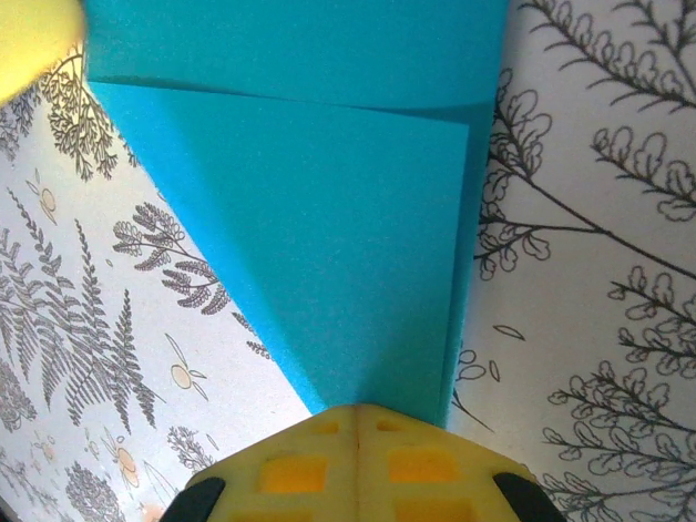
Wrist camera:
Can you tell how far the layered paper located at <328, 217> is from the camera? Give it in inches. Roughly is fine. Maybe 3 in.
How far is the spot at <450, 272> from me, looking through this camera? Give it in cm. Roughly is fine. Around 7 cm.
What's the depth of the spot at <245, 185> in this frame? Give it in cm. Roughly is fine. It's roughly 9 cm from the lens.
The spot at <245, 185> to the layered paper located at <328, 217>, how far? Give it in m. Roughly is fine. About 0.02 m.
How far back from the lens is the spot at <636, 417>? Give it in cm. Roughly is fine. Approximately 6 cm.
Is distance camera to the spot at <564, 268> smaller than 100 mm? Yes.
